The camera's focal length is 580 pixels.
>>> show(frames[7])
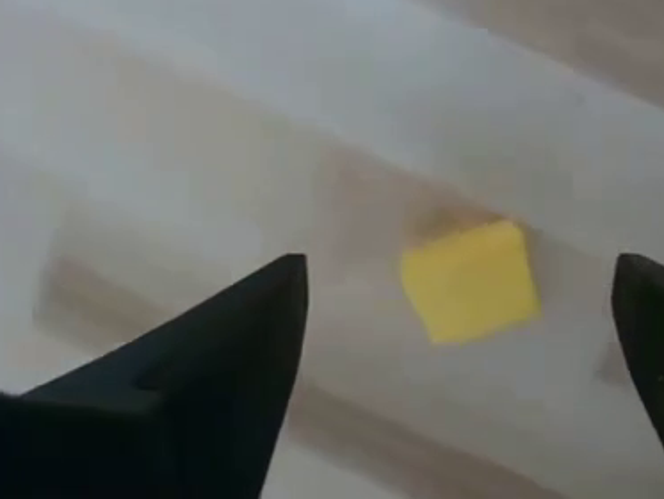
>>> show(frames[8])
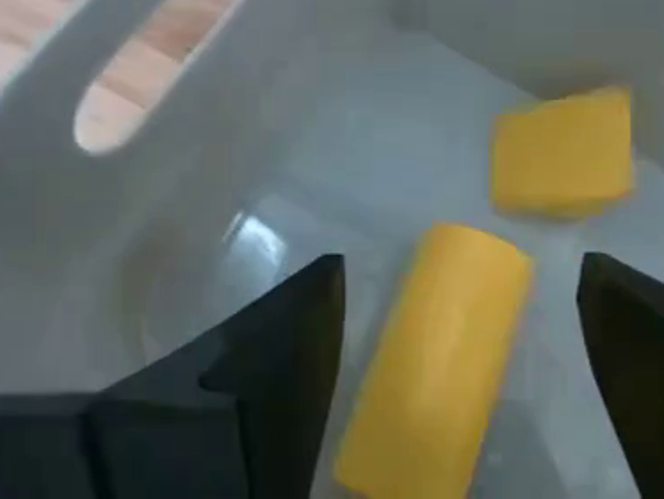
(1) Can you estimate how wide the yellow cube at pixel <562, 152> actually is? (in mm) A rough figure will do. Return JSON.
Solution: {"value_mm": 39}
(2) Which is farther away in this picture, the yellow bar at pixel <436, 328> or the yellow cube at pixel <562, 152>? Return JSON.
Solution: {"value": "yellow cube"}
